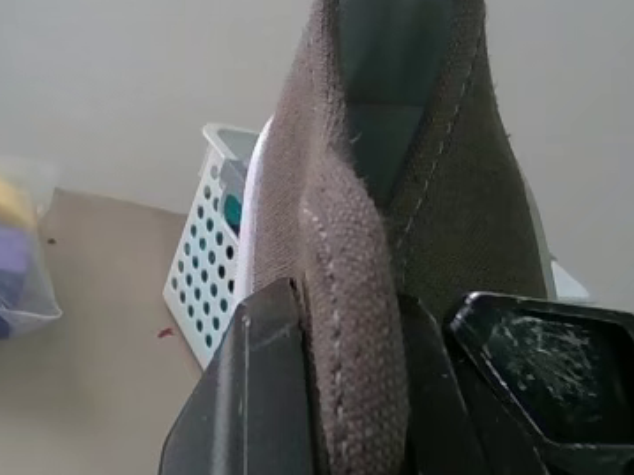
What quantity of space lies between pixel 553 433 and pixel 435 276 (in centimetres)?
4.2

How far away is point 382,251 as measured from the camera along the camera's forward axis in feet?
0.243

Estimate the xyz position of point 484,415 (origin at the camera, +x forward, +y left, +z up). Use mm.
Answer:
(71, -17, -18)

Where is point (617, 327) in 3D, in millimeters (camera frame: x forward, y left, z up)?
(88, -37, -11)

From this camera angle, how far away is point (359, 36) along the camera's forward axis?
0.118 m

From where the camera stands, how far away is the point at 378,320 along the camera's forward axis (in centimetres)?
6.7

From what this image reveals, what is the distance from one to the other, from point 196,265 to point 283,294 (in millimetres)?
394

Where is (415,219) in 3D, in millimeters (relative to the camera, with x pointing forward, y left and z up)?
(117, -16, 3)

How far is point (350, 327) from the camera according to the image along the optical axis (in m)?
0.066

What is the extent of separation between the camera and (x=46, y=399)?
0.384 meters

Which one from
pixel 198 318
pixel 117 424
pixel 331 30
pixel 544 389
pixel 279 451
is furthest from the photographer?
pixel 198 318

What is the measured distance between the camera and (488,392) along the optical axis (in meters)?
0.075

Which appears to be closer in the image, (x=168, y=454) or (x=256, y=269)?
(x=168, y=454)

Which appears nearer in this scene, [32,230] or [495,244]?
[495,244]

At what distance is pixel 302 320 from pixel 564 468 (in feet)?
0.103

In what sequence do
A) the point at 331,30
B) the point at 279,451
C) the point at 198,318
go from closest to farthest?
the point at 279,451 < the point at 331,30 < the point at 198,318

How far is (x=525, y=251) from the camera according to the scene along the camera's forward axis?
0.129 m

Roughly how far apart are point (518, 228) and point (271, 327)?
7.0 cm

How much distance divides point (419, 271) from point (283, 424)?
0.058m

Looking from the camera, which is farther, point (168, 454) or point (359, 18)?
point (359, 18)

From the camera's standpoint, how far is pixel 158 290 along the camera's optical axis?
526mm

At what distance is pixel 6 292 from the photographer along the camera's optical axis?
14.87 inches
